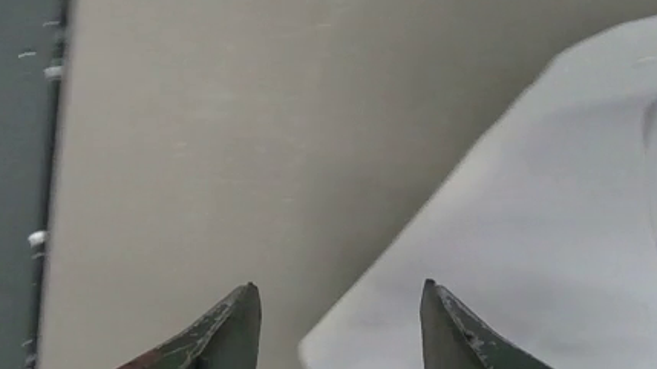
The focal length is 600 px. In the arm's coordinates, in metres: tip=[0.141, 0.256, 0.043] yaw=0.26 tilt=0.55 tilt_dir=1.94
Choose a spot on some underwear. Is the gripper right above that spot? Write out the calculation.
Underwear: at (601, 244)
Going straight down, the gripper lands at: (349, 248)
Gap right in the picture ≈ 0.073 m
Gap up in the picture ≈ 0.004 m
Picture right, in the arm's axes = (cos(yaw), sin(yaw)) = (cos(0.26), sin(0.26)) = (0.966, 0.257)
Picture up, in the arm's axes = (-sin(yaw), cos(yaw)) = (-0.257, 0.966)
Move = gap right · picture right + gap up · picture up = 0.073 · (0.966, 0.257) + 0.004 · (-0.257, 0.966) = (0.069, 0.023) m
Goal = tip + move = (0.141, 0.256) + (0.069, 0.023) = (0.210, 0.279) m
Distance to move = √(0.069² + 0.023²) = 0.073 m
Lined up (within 0.02 m)? 0.073 ≥ 0.02, so no
